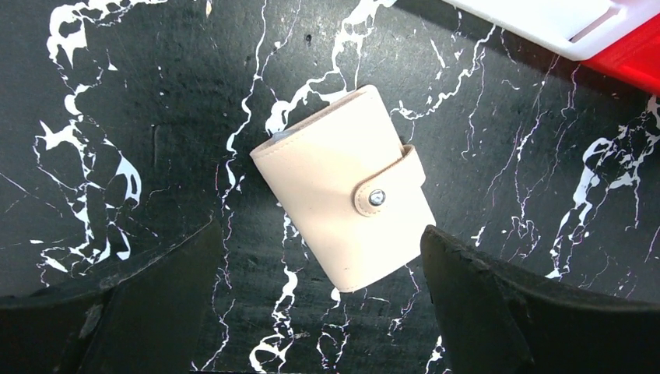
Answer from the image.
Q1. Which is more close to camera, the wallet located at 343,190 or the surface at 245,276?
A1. the wallet located at 343,190

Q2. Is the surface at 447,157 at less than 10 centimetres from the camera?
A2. no

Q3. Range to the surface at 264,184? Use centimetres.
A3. roughly 19.8 centimetres

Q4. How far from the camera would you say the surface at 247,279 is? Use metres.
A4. roughly 0.218 metres

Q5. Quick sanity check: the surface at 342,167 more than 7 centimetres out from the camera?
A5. yes

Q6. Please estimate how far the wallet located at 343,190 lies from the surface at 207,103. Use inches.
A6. roughly 3.4 inches

